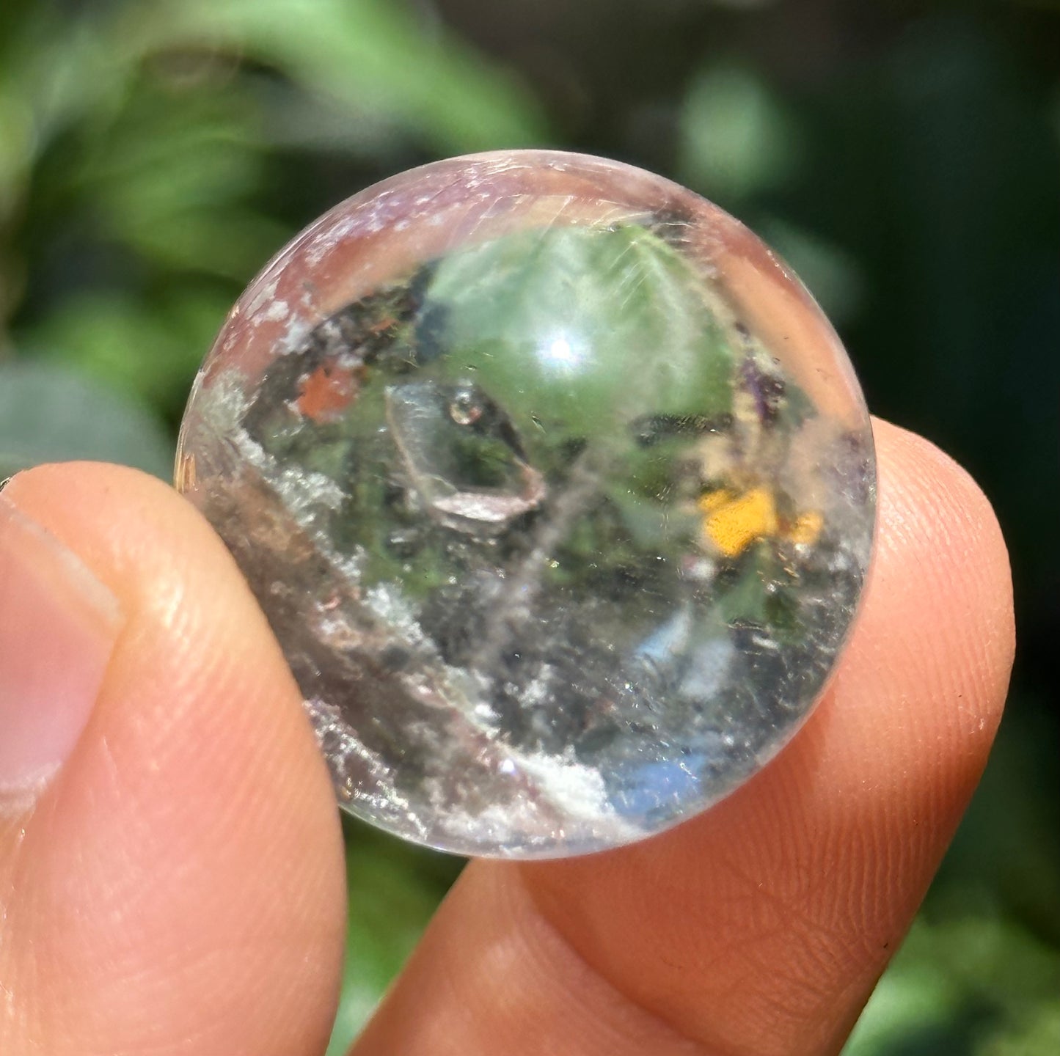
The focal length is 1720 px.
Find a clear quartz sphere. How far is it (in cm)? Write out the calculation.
Location: (538, 495)
Endpoints: (400, 177), (675, 818)
Size in pixels = sqrt((675 - 400)**2 + (818 - 177)**2) = 697 px
True size ~ 2.6 cm
Depth = focal length * true size / size in pixels = 1720 * 2.6 / 697 = 6.4 cm
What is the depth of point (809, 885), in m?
0.077
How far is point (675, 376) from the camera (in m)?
0.064
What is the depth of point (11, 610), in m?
0.062
